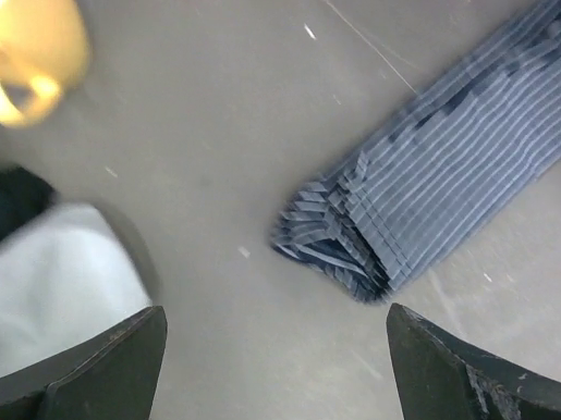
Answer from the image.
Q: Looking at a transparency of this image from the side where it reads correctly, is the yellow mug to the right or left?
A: left
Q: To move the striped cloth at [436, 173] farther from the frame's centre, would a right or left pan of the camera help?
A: left
